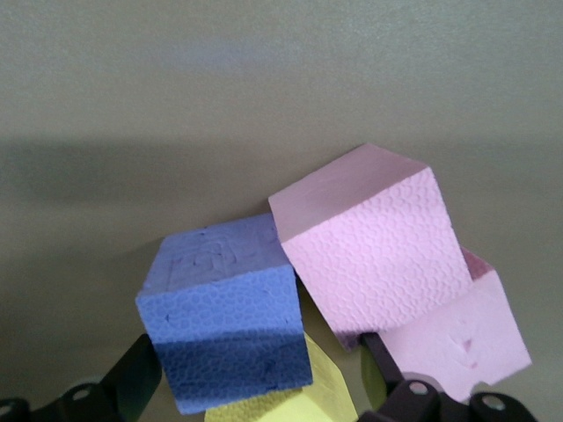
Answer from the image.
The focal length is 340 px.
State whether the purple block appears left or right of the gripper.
Left!
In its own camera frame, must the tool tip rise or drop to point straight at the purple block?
Shift up, then it points at the purple block.
